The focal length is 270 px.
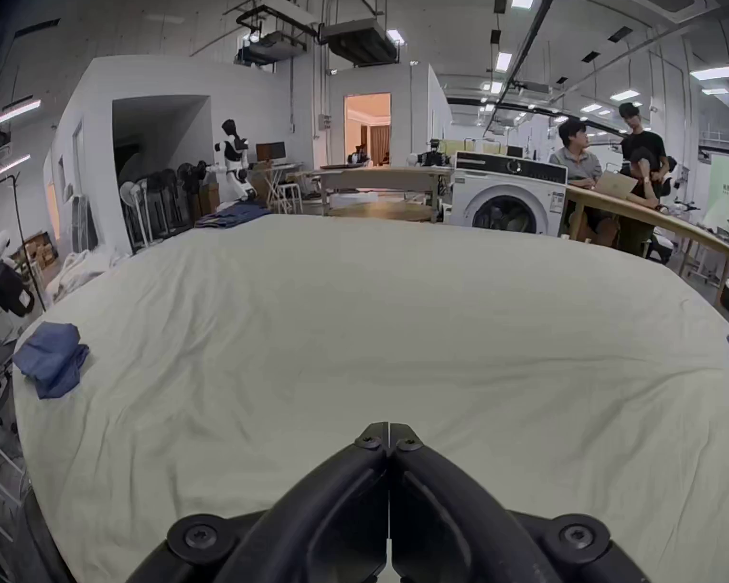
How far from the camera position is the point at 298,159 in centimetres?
565.5

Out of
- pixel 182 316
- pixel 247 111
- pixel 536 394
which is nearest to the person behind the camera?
pixel 536 394

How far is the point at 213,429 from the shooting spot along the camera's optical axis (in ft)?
0.718

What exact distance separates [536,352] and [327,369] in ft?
0.851

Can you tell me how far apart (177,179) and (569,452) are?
5.512m

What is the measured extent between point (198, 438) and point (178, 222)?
545.9 cm

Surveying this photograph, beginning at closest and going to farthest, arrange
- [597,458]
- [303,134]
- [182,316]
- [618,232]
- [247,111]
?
1. [597,458]
2. [182,316]
3. [618,232]
4. [247,111]
5. [303,134]

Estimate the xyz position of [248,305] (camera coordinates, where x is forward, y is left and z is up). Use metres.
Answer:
(0.430, 0.194, -0.021)

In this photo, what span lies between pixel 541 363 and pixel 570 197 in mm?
1307

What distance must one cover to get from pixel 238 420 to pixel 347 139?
6.852 m

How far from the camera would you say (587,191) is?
1039 millimetres

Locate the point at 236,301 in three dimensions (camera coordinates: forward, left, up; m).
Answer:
(0.441, 0.223, -0.015)

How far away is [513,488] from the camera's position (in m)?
0.154

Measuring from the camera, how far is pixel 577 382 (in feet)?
0.780

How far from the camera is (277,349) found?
12.87 inches

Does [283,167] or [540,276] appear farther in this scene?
[283,167]

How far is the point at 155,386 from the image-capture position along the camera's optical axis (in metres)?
0.263

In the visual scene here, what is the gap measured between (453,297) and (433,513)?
1.267 ft

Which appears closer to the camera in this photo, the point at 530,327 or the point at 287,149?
the point at 530,327

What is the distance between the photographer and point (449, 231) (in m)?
0.831

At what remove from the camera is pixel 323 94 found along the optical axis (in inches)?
205.13

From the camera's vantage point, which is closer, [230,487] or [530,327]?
[230,487]

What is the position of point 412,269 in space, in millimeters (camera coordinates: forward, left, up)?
(531, -96, 44)
